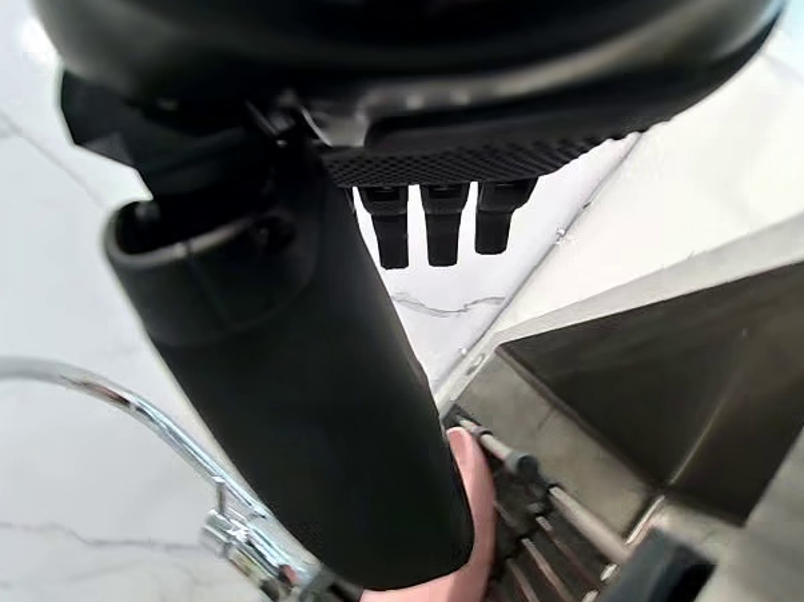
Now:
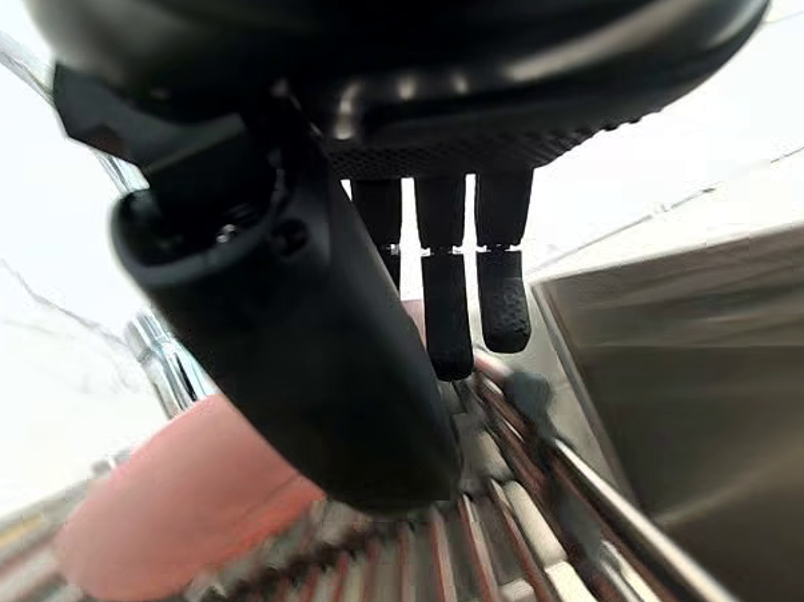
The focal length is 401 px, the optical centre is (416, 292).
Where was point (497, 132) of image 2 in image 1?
on the gripper
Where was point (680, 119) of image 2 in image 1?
hidden
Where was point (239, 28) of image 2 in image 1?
on the gripper
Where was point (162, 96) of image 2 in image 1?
on the gripper
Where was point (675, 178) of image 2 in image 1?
[549, 205]
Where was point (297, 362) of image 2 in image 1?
on the gripper
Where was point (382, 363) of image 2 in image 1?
on the gripper
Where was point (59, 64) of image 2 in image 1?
on the gripper
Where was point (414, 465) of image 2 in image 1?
on the gripper
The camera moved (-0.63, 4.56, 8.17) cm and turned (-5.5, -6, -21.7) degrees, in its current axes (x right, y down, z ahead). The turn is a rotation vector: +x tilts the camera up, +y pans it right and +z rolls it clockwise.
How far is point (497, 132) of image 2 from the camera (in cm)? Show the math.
In image 1: it moves with the camera, so can't triangulate
Depth by eye ~ 5.7 cm
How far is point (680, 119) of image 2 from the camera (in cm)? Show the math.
In image 1: hidden, so can't triangulate
Depth by eye ~ 48.7 cm
